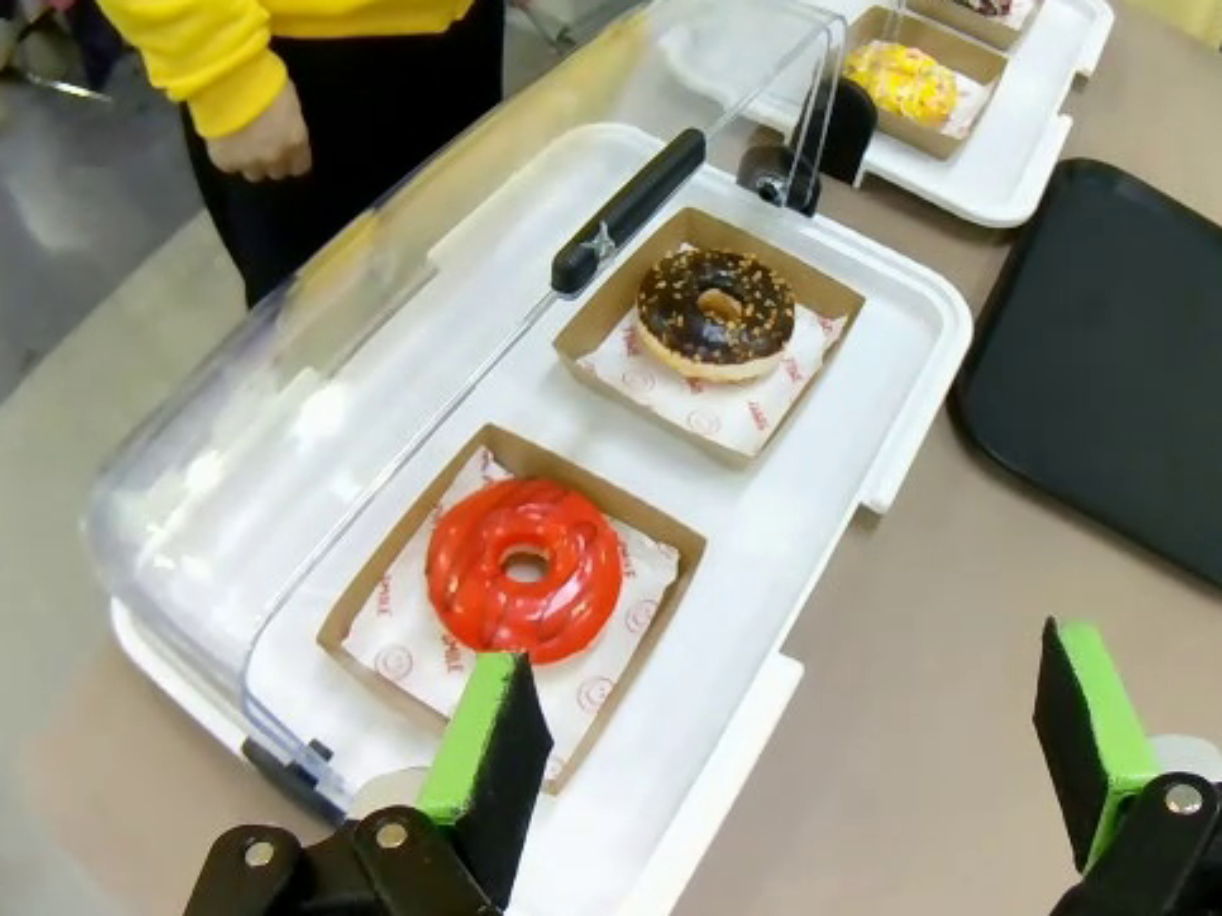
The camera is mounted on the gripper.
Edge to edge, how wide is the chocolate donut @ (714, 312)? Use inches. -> about 3.5 in
